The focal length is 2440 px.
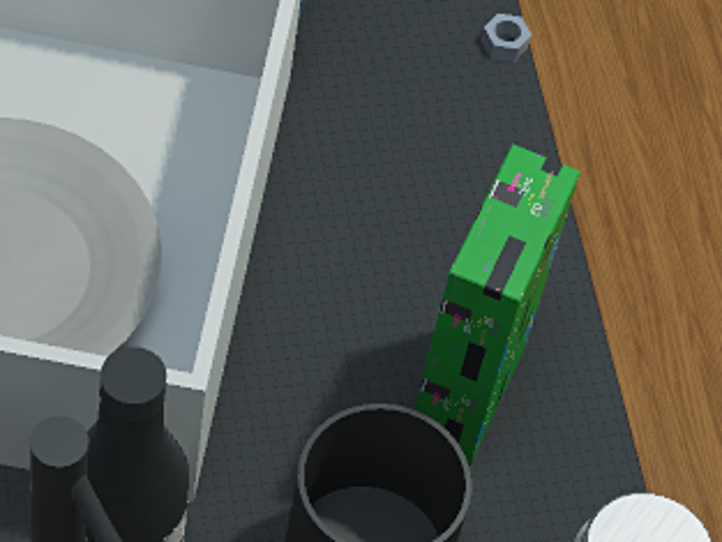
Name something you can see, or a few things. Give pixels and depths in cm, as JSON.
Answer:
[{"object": "mug", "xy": [381, 506], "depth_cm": 133.2}]

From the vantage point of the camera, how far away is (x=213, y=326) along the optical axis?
1247 mm

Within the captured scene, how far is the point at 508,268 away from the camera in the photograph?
121.9 cm

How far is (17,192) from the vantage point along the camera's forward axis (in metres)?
1.416

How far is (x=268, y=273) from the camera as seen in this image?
1.412 m

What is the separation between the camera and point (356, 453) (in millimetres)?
1304

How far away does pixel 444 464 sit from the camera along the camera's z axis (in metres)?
1.280

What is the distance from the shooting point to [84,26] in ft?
4.827
